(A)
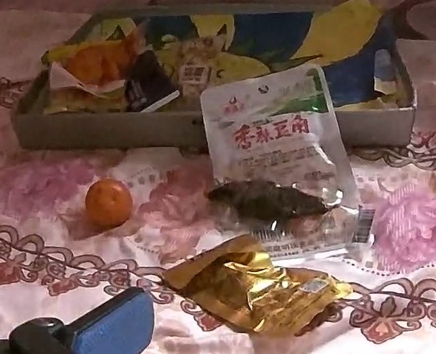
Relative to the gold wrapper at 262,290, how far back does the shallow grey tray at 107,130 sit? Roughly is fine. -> 14cm farther.
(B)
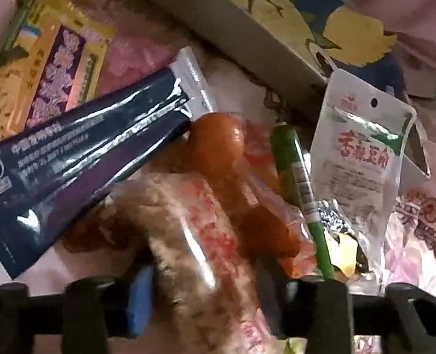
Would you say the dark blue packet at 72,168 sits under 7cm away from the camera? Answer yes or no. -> no
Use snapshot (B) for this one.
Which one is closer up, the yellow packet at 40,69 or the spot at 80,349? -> Closer: the spot at 80,349
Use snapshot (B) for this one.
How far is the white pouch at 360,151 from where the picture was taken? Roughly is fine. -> Close to 30cm.
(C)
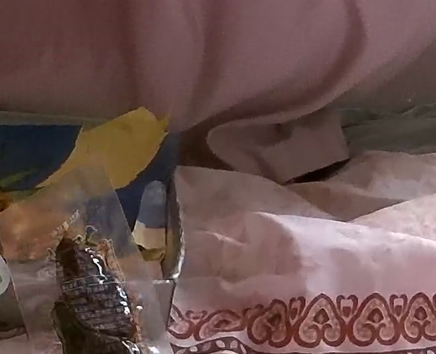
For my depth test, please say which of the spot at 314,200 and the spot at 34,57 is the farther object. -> Looks like the spot at 34,57.
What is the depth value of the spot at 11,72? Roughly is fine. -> Around 55cm.
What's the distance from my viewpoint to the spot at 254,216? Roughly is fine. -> 31cm from the camera.
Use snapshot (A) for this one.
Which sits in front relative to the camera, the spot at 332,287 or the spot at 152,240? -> The spot at 332,287 is closest.
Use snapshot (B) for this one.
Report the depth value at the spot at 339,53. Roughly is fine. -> 45cm.
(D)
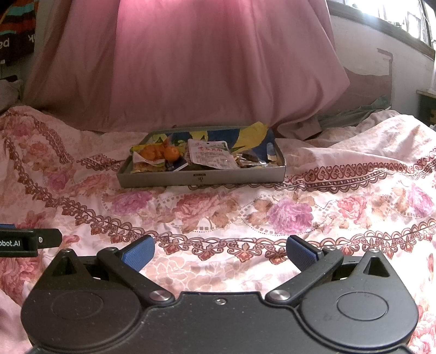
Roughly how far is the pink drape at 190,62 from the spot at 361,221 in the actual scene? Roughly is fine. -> Around 74cm.
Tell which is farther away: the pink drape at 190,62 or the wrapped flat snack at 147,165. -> The pink drape sits farther back.
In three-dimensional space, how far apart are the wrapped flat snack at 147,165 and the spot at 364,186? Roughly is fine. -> Roughly 47cm in a straight line.
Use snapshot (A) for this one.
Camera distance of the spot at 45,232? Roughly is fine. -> 36cm from the camera.
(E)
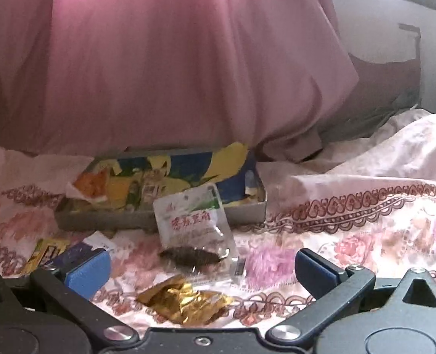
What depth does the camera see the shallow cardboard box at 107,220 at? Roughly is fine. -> It's about 43cm away.
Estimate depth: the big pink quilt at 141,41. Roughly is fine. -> Estimated at 75cm.
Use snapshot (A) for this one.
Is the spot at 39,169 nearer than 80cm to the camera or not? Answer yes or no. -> yes
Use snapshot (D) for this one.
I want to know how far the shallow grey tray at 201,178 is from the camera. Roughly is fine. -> I'd say 40cm.
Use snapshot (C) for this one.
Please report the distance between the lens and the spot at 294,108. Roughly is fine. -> Maybe 53cm.
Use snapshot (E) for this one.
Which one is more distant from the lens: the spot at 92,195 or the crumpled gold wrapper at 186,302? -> My answer is the spot at 92,195.
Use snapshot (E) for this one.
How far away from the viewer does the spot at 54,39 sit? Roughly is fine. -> About 69cm.
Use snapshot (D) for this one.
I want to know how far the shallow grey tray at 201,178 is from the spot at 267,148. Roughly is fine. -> 19cm
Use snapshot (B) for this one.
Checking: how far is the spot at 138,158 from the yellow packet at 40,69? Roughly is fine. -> Straight line: 6cm.
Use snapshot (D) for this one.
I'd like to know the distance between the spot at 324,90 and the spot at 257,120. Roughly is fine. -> I'd say 25cm.
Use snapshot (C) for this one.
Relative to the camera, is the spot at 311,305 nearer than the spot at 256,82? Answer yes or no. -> yes
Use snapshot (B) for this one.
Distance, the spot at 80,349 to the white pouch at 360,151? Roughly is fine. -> ~27cm
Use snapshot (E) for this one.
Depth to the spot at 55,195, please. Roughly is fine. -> It's roughly 51cm from the lens.
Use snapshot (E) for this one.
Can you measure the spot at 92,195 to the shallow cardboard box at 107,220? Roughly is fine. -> 6cm
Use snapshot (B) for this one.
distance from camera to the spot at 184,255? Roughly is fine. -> Maybe 14cm.
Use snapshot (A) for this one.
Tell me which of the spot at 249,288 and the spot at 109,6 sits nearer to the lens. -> the spot at 249,288
